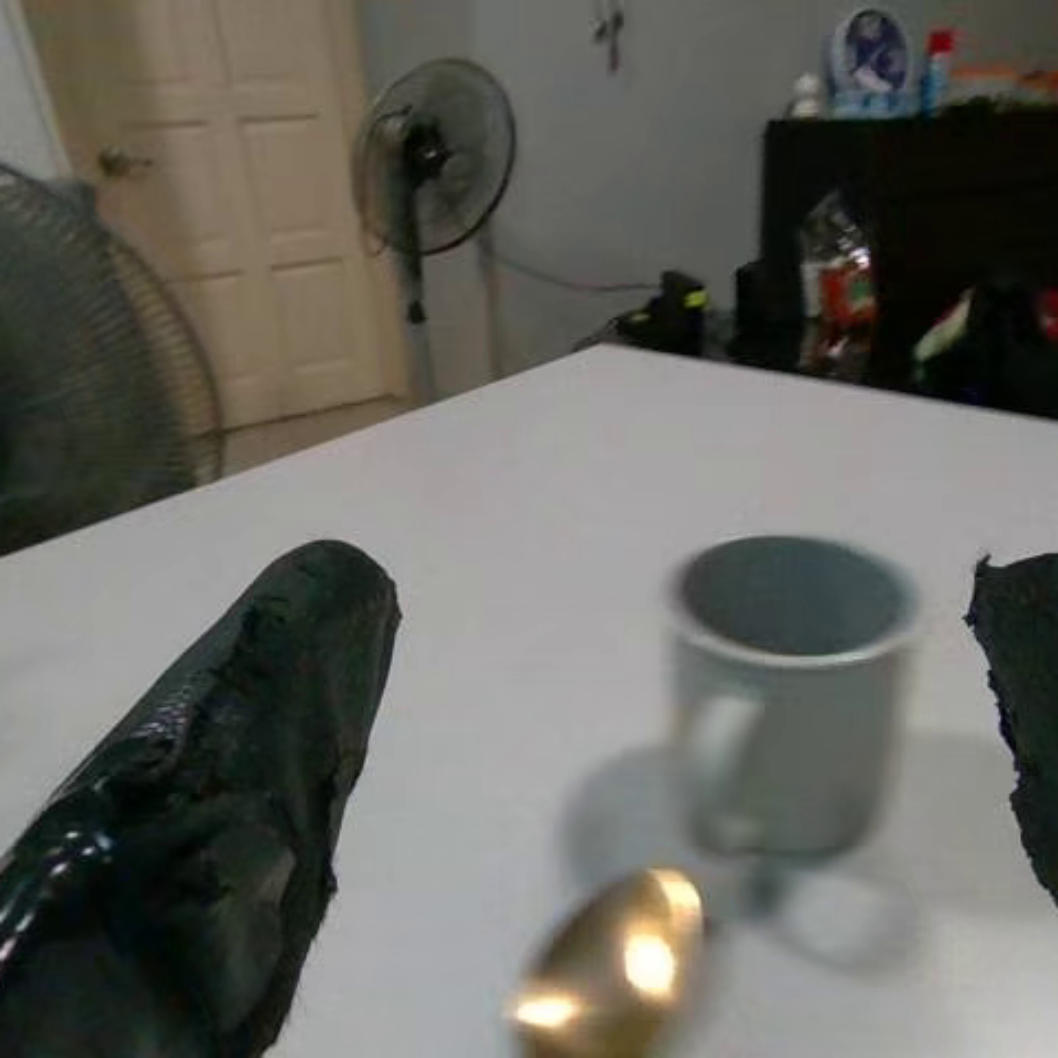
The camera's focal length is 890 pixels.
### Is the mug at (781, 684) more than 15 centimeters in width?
no

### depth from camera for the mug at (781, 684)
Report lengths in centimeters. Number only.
26.2

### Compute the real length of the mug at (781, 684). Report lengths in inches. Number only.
4.2

